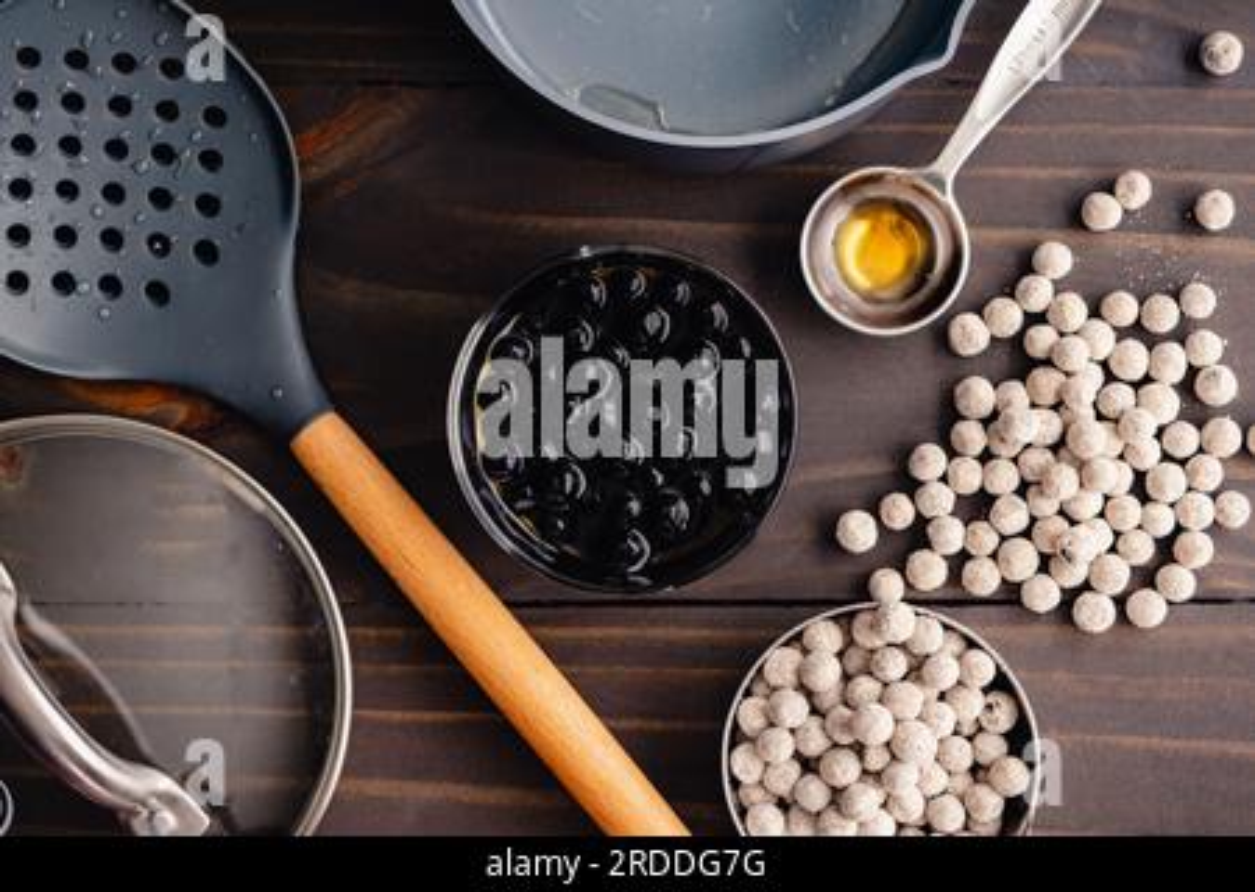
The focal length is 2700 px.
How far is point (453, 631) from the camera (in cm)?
70.6
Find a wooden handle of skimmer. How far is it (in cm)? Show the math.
Position in the image: (483, 636)
Endpoints: (310, 425), (651, 832)
Size in pixels = √((651 - 310)² + (832 - 425)²) = 531 px
Actual size ≈ 13.9 cm
Depth = focal length · actual size / size in pixels = 2700 · 13.9 / 531 = 70.7 cm
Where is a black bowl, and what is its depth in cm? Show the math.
Position in the image: (623, 419)
Endpoints: (464, 489), (782, 352)
Size in pixels = √((782 - 464)² + (489 - 352)²) = 346 px
Actual size ≈ 9.1 cm
Depth = focal length · actual size / size in pixels = 2700 · 9.1 / 346 = 71.0 cm
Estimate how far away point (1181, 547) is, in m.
0.728
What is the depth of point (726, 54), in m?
0.723
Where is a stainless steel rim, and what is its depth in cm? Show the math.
Position in the image: (863, 609)
Endpoints: (732, 706), (1036, 714)
Size in pixels = √((1036 - 732)² + (714 - 706)²) = 304 px
Actual size ≈ 8.1 cm
Depth = focal length · actual size / size in pixels = 2700 · 8.1 / 304 = 71.9 cm
